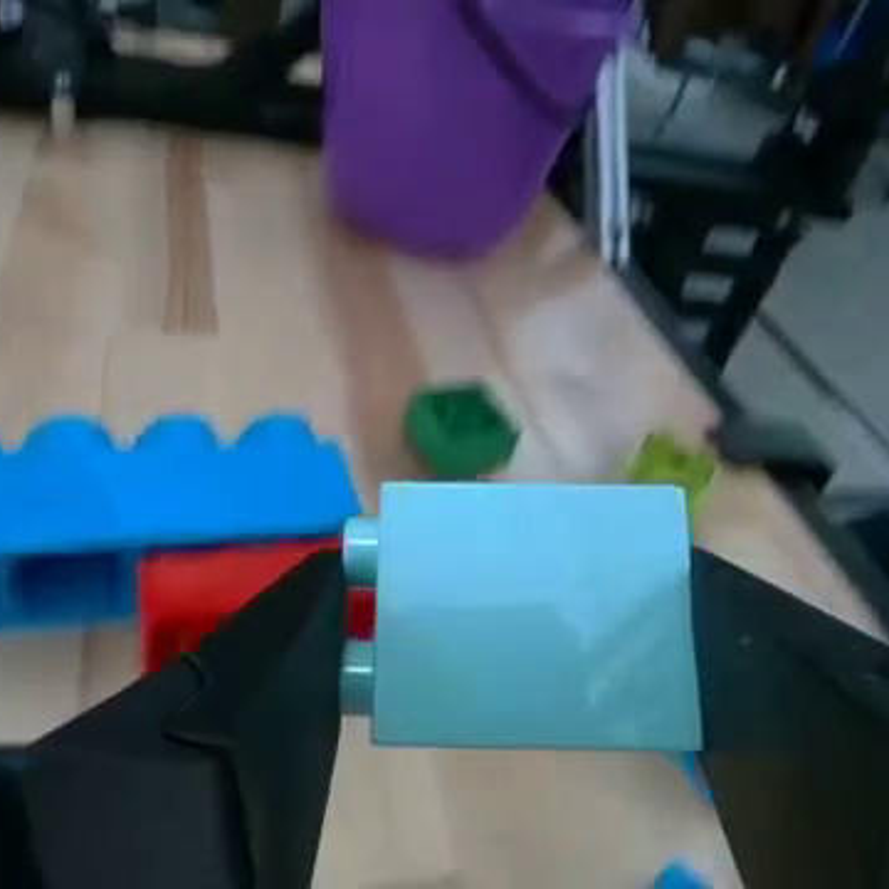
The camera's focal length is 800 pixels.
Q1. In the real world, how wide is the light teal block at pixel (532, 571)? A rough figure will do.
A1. 38mm

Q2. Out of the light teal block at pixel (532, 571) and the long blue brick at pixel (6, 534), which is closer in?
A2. The light teal block

